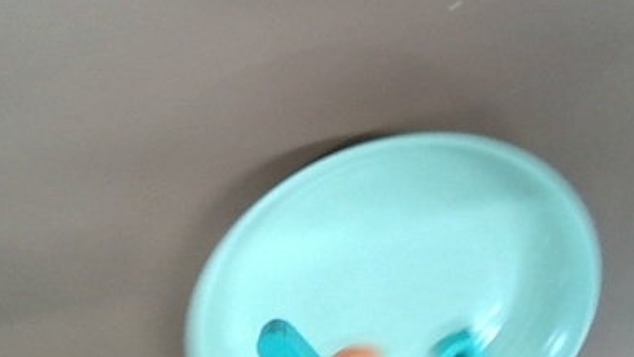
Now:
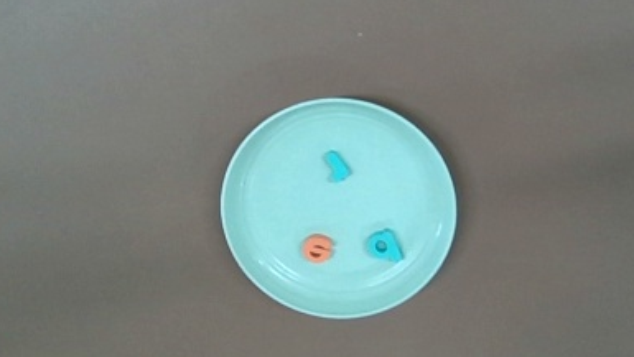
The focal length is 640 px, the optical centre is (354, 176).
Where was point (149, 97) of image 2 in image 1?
[12, 139]
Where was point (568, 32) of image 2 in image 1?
out of view
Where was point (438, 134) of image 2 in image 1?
[563, 181]
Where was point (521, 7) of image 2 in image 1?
out of view
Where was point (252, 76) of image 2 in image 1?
[237, 91]
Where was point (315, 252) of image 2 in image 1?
out of view
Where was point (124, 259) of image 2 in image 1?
out of view
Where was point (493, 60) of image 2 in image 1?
out of view
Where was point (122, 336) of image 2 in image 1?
out of view
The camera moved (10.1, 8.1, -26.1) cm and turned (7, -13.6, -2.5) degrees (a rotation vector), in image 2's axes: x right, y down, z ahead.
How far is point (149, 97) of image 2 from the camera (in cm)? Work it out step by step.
Same point in image 1: (12, 139)
Lens distortion: small
With the camera's turn undone = (12, 139) rotated by (-7, 13.6, 2.5) degrees = (189, 207)
Shift in y = 207 - 97 = 110 px
Pixels from centre = 207 - 176 = 31 px
Depth = (focal length × move down - pixels from centre × move ahead) / shift = (640 × 8.1 - 31 × (-26.1)) / 110 = (5184 - (-809.1)) / 110 = 5993.1 / 110 = 54.5 cm
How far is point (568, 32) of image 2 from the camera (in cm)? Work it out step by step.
Same point in image 1: out of view, so can't triangulate
Estimated depth ≈ 50.6 cm
